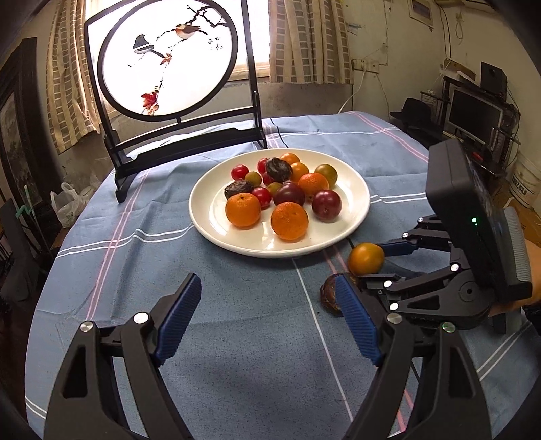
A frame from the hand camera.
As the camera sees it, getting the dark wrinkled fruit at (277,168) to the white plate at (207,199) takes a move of 104 mm left, 41 mm down and 16 mm forward.
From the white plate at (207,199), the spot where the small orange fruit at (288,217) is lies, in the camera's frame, 113 mm right, 29 mm down and 76 mm back.
